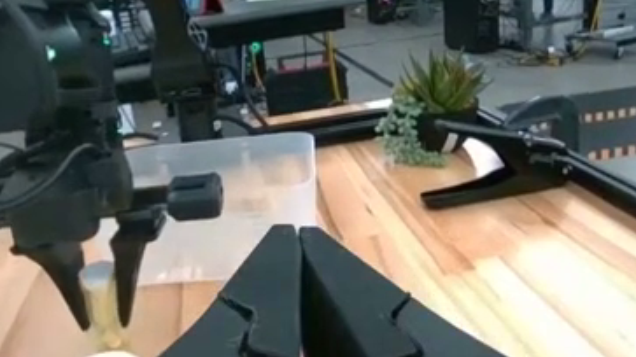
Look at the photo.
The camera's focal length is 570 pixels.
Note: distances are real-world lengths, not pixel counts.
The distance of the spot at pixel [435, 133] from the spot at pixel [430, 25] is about 484.2cm.
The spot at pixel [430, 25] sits 524.0cm from the camera.
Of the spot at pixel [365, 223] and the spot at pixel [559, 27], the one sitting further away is the spot at pixel [559, 27].
